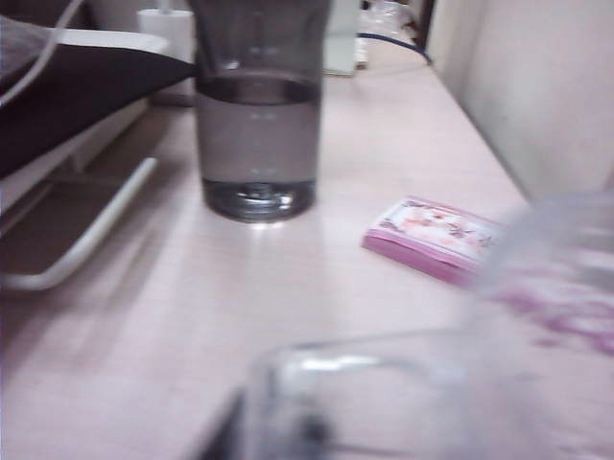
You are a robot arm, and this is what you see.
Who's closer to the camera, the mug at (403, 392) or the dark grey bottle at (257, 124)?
The mug
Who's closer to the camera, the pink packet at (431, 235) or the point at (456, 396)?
The point at (456, 396)
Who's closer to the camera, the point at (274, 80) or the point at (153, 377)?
The point at (153, 377)
